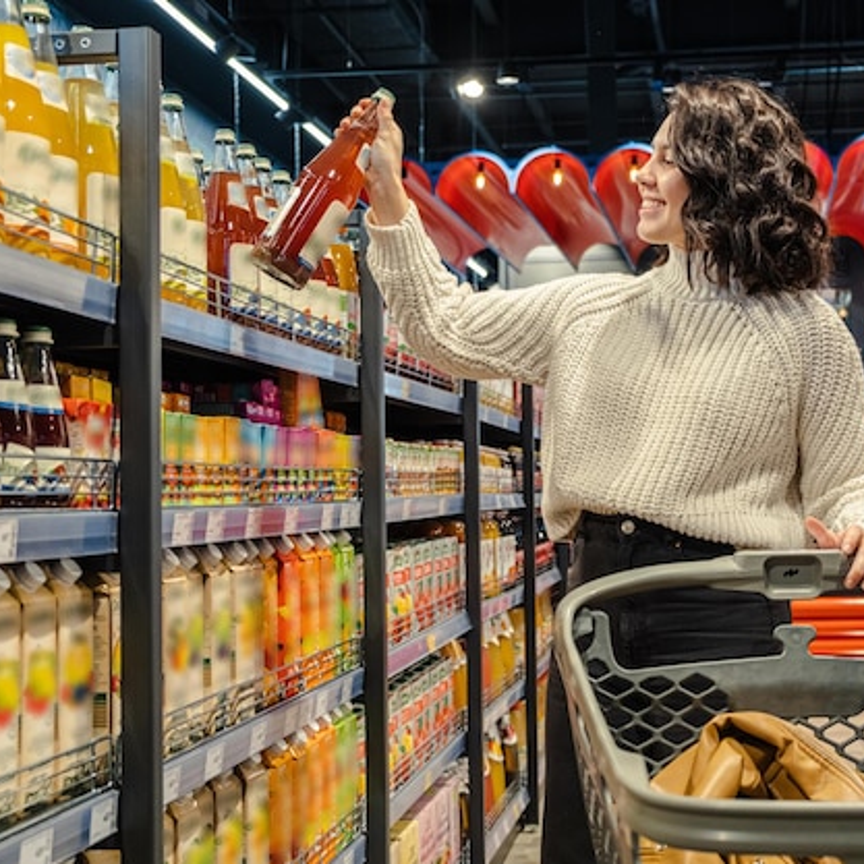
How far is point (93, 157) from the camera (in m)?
1.868
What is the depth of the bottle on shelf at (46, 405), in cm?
166.8
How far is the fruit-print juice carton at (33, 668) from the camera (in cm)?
160.1
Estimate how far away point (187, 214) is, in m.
2.205
